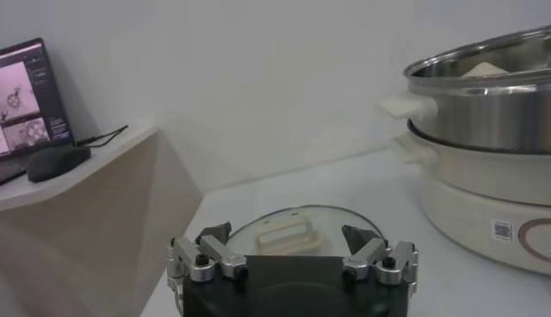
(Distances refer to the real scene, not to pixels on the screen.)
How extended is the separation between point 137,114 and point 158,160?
12.6 cm

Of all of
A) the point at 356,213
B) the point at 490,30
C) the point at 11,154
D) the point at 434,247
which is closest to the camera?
the point at 434,247

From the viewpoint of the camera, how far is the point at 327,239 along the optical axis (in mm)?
447

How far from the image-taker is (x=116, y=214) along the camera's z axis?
79.0 centimetres

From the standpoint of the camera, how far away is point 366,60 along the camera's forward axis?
2.046 feet

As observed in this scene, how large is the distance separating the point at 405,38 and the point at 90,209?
35.86 inches

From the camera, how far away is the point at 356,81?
640mm

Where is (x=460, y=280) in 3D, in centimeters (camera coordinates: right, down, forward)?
(21.2, 13.9, 32.4)

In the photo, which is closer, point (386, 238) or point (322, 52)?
point (386, 238)

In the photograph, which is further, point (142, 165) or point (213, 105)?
point (142, 165)

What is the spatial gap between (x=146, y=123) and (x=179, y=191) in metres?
0.195

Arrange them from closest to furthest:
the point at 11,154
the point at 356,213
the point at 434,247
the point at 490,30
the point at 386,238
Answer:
the point at 434,247
the point at 386,238
the point at 356,213
the point at 490,30
the point at 11,154

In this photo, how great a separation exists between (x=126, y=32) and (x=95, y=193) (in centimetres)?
43.4

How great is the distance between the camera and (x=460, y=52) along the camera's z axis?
423 millimetres

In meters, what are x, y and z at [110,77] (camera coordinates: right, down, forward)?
(-0.391, -0.192, 0.661)

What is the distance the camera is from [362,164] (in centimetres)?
64.3

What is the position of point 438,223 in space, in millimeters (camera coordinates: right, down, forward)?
(221, 87, 384)

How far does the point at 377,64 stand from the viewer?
2.050 ft

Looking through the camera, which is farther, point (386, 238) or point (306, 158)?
point (306, 158)

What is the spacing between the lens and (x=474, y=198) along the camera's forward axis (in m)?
0.314

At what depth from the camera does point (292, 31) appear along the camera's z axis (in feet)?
1.999

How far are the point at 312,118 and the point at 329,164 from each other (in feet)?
0.393

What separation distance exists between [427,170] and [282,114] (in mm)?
373
